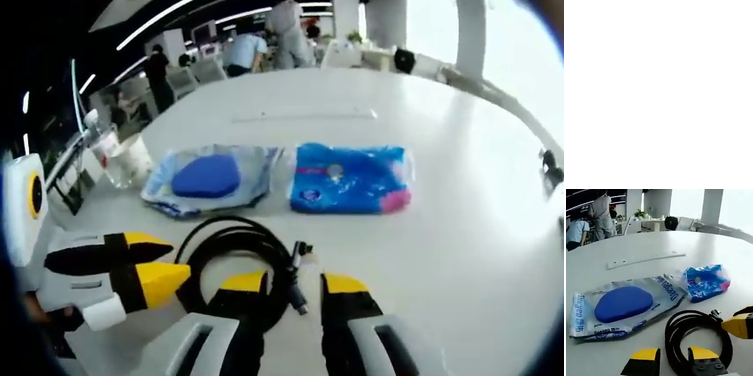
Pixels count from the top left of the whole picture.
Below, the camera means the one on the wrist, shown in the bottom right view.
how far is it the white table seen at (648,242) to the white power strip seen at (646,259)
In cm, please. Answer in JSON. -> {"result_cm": 25}
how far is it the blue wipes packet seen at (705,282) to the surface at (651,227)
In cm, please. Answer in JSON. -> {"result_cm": 431}
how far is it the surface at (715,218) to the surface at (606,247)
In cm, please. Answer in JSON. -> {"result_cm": 279}
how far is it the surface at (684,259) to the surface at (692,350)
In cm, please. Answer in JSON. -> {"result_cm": 35}
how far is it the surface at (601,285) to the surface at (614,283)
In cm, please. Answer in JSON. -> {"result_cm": 6}
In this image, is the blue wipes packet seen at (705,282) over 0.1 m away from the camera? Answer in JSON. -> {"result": true}
